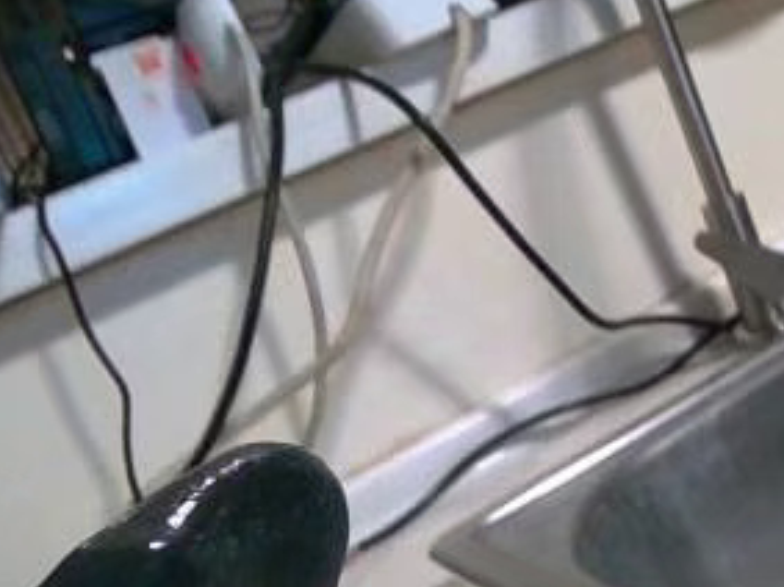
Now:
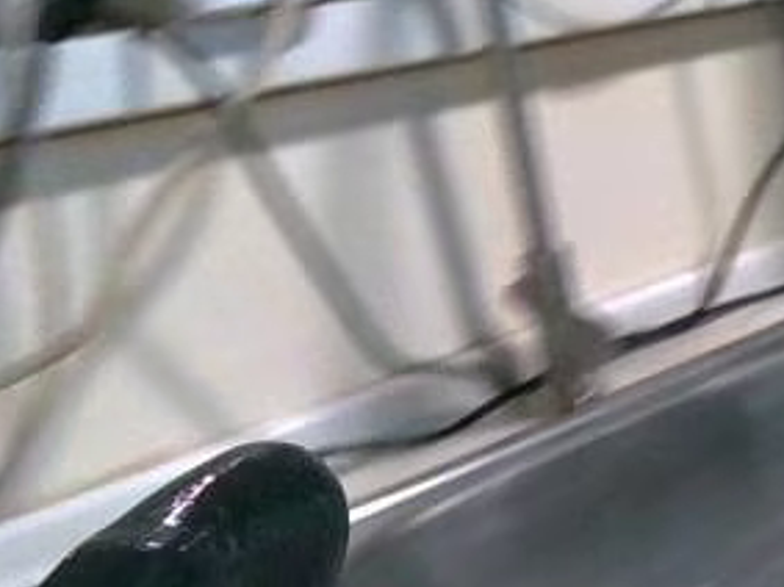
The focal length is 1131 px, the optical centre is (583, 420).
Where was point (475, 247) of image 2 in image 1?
[661, 206]
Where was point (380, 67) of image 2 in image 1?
[553, 60]
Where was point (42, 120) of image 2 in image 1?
[290, 166]
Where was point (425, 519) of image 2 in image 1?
[649, 457]
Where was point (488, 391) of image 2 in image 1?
[695, 333]
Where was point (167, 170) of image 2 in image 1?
[393, 187]
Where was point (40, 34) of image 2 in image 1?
[269, 95]
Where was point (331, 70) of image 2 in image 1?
[511, 73]
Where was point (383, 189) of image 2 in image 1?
[573, 168]
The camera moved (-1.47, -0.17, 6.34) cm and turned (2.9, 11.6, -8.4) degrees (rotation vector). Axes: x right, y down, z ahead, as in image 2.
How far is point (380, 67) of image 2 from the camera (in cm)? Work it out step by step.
Same point in image 1: (553, 60)
Lens distortion: small
With the camera's turn undone = (553, 60) rotated by (-2.9, -11.6, 8.4) degrees = (372, 98)
Disparity in y = 98 - 67 = 31 px
Pixels from centre = 98 - 420 = -322 px
Depth = (focal length × move down - pixels from centre × move ahead) / disparity = (1131 × (-0.17) - (-322) × 6.34) / 31 = (-192.27 - (-2041.48)) / 31 = 1849.21 / 31 = 59.7 cm
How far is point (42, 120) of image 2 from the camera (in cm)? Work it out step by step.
Same point in image 1: (290, 166)
Lens distortion: small
With the camera's turn undone = (290, 166) rotated by (-2.9, -11.6, 8.4) degrees = (74, 149)
Disparity in x = 74 - 42 = 32 px
Pixels from centre = 74 - 583 = -509 px
Depth = (focal length × move right - pixels from centre × move ahead) / disparity = (1131 × (-1.47) - (-509) × 6.34) / 32 = (-1662.57 - (-3227.06)) / 32 = 1564.49 / 32 = 48.9 cm
